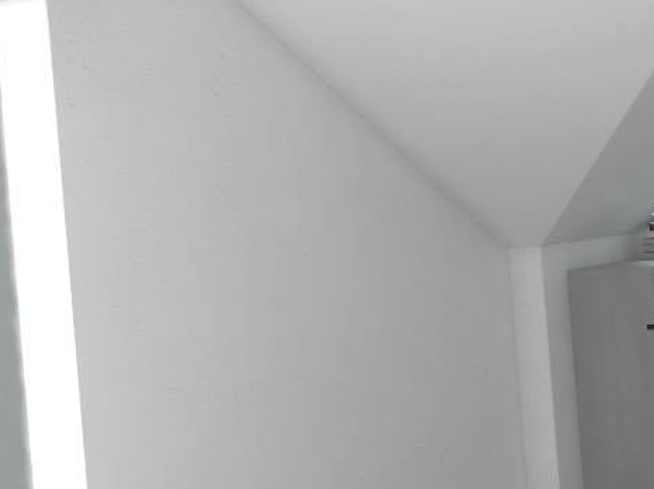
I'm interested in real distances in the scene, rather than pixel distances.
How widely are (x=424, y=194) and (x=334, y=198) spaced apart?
638mm

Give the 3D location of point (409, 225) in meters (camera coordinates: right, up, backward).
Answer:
(0.28, 0.06, -4.26)

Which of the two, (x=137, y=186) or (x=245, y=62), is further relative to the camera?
(x=245, y=62)

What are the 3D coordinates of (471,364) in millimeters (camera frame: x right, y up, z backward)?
(529, -442, -4637)

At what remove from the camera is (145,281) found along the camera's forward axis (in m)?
2.99

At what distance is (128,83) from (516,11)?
1056 mm

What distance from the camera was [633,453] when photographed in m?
5.10

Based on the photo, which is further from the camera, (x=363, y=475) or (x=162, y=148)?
(x=363, y=475)

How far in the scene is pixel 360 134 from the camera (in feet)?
13.1

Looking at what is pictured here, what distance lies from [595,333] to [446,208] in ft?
3.39

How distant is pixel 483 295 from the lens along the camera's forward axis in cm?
477

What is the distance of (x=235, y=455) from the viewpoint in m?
3.28

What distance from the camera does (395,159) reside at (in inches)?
165

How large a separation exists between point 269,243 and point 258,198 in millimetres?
133

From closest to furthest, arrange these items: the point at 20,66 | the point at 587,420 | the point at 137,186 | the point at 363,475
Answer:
the point at 20,66
the point at 137,186
the point at 363,475
the point at 587,420

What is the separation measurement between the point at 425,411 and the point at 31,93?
2019 mm

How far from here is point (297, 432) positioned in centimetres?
356

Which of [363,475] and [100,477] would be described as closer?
[100,477]

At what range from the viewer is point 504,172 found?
4314 mm

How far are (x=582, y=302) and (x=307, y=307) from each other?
6.17 ft

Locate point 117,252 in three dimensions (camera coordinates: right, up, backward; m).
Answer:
(-0.49, -0.02, -2.91)

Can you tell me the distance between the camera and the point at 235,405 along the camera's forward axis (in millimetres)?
3294

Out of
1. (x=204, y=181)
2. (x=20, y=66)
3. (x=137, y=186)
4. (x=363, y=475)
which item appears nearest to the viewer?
(x=20, y=66)
